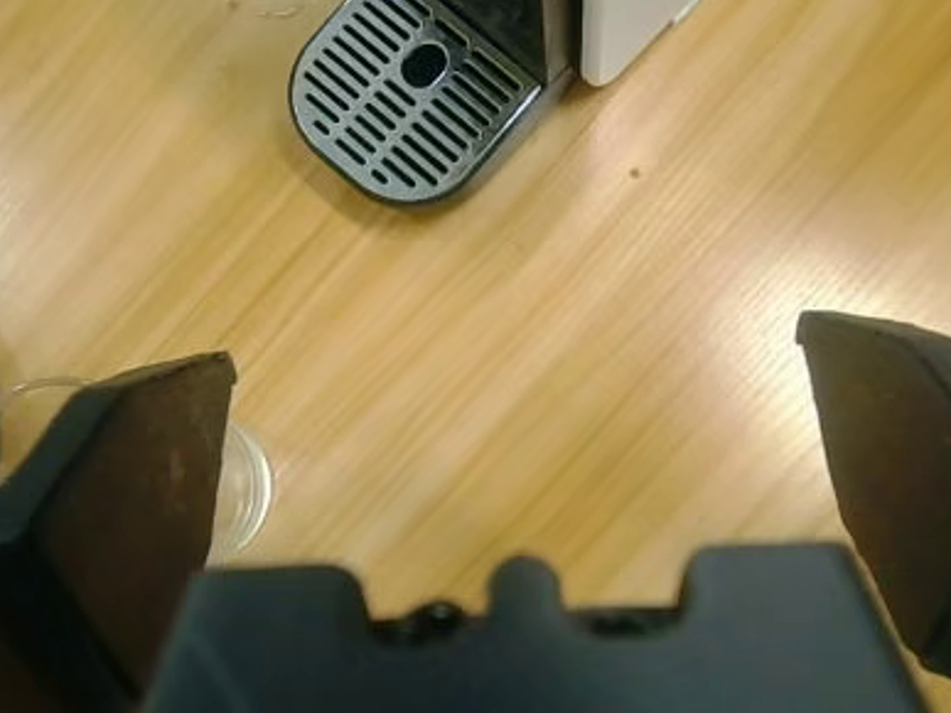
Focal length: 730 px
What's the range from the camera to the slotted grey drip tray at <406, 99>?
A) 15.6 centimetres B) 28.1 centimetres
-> B) 28.1 centimetres
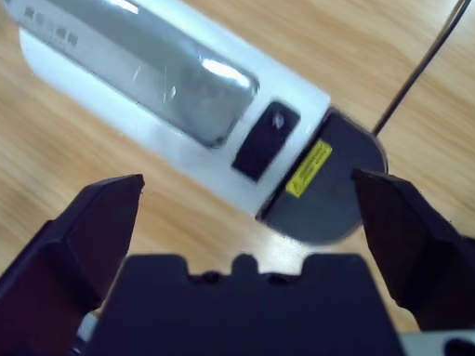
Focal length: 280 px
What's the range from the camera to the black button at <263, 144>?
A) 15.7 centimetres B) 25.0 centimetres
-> A) 15.7 centimetres
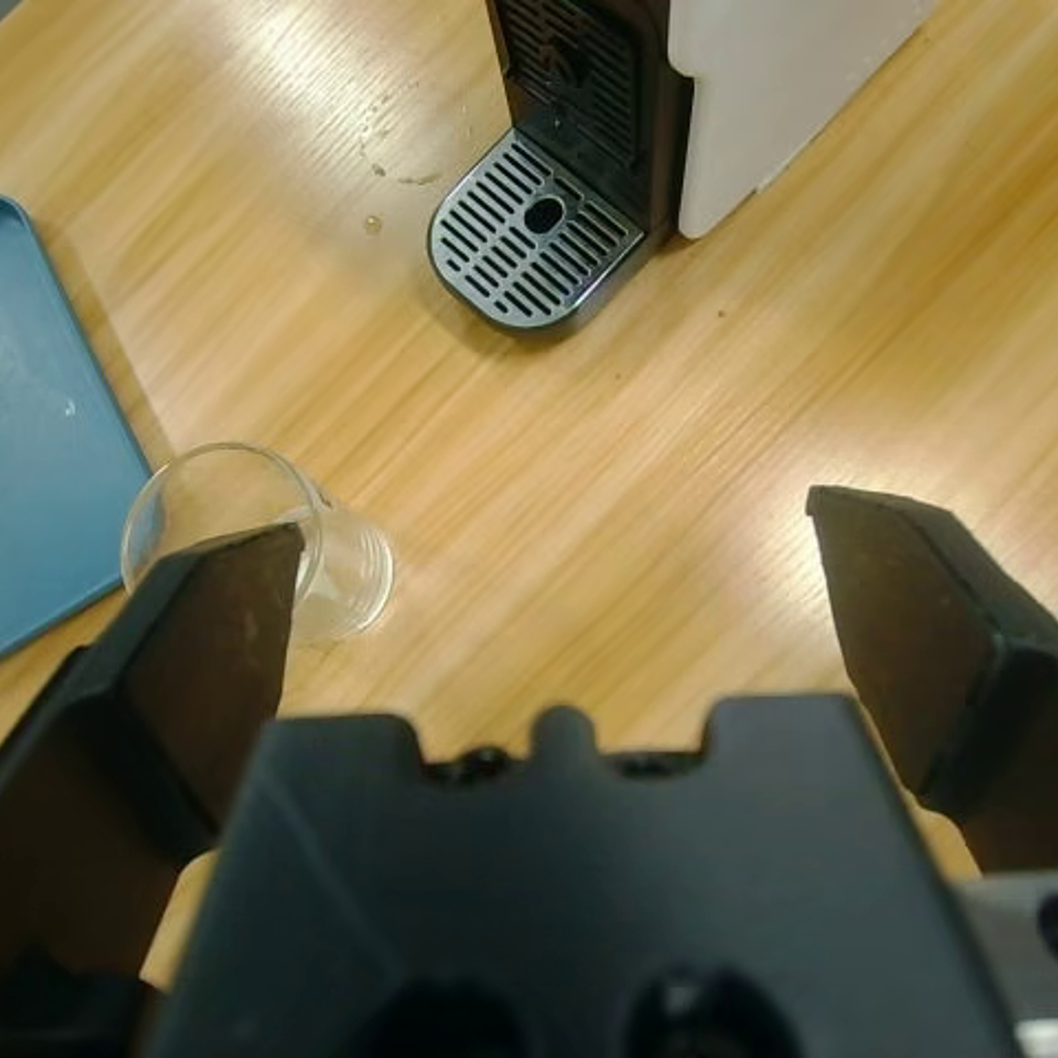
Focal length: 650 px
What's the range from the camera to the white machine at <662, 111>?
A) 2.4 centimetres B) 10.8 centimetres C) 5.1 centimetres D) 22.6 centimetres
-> D) 22.6 centimetres
